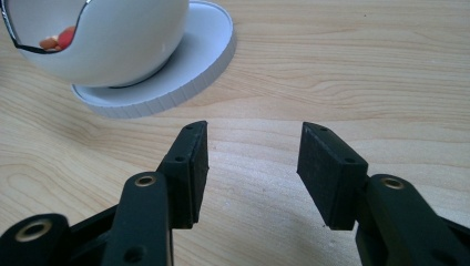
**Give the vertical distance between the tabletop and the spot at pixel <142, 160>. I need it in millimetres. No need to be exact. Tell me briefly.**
Relative to the tabletop, the height of the spot at pixel <142, 160> is 0 mm.

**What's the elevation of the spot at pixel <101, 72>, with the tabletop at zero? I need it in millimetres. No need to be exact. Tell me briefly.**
Measured up from the tabletop, the spot at pixel <101, 72> is at 48 mm.

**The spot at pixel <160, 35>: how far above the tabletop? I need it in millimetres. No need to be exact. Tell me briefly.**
Relative to the tabletop, the height of the spot at pixel <160, 35> is 53 mm.

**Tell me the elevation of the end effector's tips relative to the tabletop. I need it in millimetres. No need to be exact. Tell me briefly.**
To bring its tips level with the tabletop, the hand must descend 41 mm.

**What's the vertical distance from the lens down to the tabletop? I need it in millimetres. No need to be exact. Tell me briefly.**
The lens's height over the tabletop is 135 mm.

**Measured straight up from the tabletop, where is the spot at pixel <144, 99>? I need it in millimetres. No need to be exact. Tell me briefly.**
Measured up from the tabletop, the spot at pixel <144, 99> is at 15 mm.

